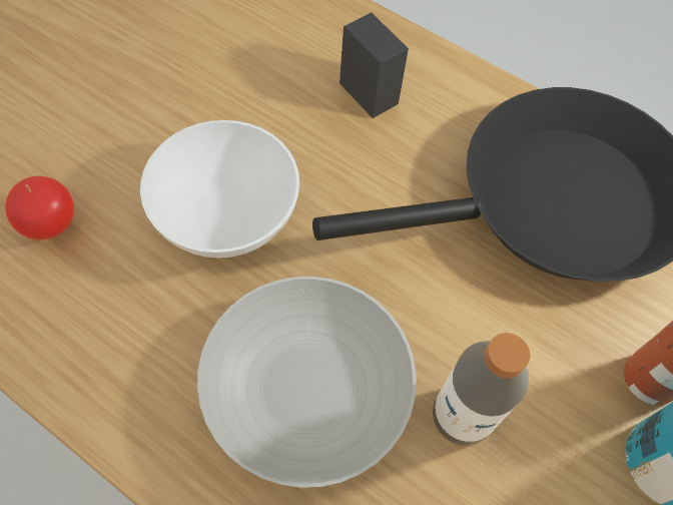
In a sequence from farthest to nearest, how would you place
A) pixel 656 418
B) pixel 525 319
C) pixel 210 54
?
1. pixel 210 54
2. pixel 525 319
3. pixel 656 418

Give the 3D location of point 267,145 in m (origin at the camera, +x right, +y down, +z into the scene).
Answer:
(-0.072, -0.111, 0.732)

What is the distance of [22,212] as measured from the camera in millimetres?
669

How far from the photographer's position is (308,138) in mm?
792

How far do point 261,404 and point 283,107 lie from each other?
0.351 metres

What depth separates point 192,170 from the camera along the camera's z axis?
2.443ft

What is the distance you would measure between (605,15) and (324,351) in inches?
63.31

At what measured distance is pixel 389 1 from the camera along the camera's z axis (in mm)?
1893

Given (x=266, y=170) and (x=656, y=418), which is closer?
(x=656, y=418)

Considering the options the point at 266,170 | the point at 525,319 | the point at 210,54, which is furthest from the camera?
the point at 210,54

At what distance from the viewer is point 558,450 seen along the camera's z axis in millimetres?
637

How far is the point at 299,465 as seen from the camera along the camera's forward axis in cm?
60.3

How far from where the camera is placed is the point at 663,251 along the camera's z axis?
27.89 inches

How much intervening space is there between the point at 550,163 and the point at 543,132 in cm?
4.3

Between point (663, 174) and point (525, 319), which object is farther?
point (663, 174)

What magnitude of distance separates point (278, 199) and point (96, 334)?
0.225 metres

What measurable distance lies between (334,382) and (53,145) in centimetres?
41.1

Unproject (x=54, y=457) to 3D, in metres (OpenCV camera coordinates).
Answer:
(-0.522, 0.379, 1.289)

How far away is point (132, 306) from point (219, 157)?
0.602ft

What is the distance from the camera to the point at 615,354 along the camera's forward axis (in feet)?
2.245

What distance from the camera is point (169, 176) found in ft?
2.388

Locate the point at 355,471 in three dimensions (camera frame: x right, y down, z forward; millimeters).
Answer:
(15, 181, 580)
